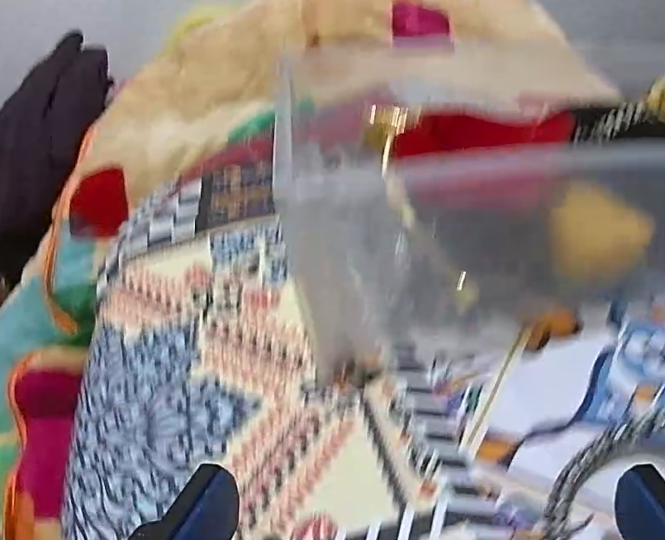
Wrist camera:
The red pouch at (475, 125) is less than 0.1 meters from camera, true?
no
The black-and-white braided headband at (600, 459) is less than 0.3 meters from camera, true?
yes
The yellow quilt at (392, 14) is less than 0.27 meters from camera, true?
no
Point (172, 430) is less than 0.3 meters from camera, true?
yes
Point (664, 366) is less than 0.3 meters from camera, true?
yes
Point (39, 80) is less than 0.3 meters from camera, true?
no
